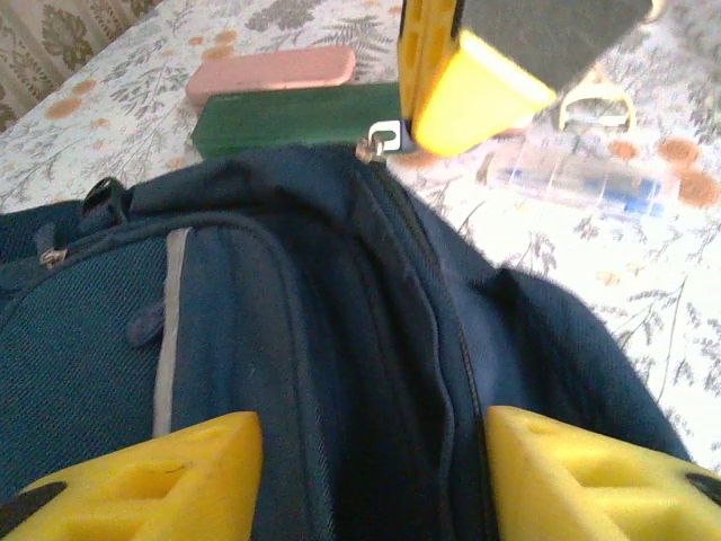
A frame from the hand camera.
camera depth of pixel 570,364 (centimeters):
11
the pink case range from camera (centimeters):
41
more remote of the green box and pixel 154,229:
green box
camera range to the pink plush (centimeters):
can't see any pink plush
